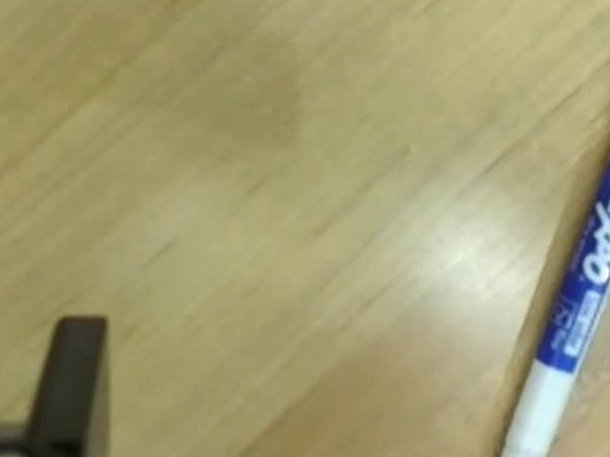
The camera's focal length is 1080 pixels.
Tell me the distance from the camera to pixel 360,193.
0.232 meters
More than 0.099 meters between the camera and pixel 218,287? Answer yes or no.
yes
From the camera, how far is pixel 557,66?
0.237 meters
What's the depth of pixel 541,138 in this frame?
0.240 meters
From where this photo was taken, how far away is pixel 177,216?
0.223 meters
